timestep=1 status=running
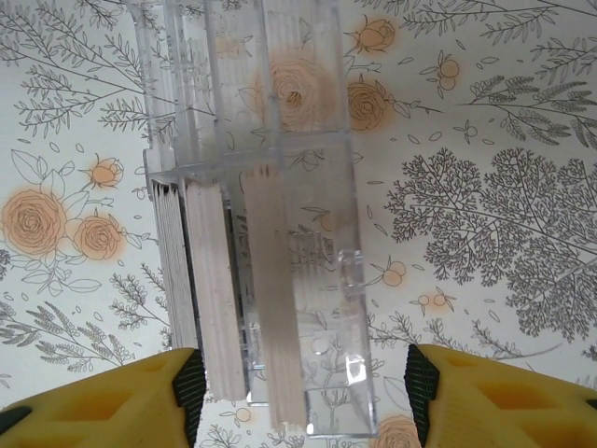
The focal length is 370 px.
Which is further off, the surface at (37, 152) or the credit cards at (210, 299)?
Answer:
the surface at (37, 152)
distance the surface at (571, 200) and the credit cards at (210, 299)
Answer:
202 mm
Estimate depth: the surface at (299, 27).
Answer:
203 mm
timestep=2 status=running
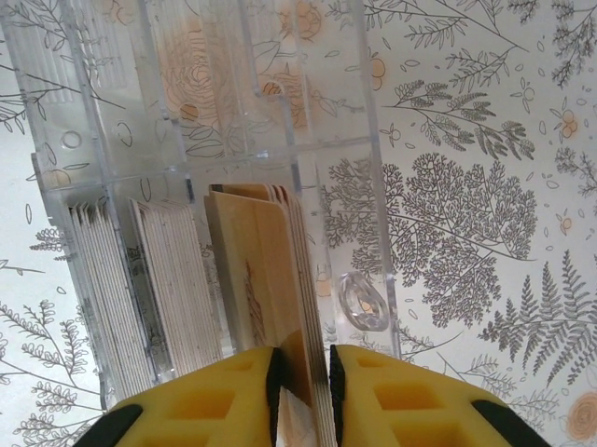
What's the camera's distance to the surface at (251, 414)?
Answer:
60 mm
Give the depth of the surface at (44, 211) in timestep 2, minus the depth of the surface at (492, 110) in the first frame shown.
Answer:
-46 mm
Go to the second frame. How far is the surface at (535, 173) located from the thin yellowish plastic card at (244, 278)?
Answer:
219 mm
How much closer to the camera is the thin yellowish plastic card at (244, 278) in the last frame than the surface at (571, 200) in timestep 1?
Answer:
99 mm
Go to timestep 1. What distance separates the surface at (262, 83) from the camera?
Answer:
206 mm
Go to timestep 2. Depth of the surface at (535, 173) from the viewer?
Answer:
235 mm
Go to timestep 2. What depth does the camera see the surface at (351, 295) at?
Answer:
206 mm
